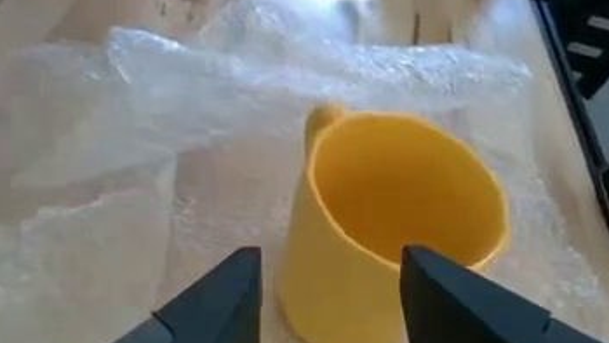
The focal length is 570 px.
range to the mug seen at x=385, y=235 from gripper tips (mm): 199
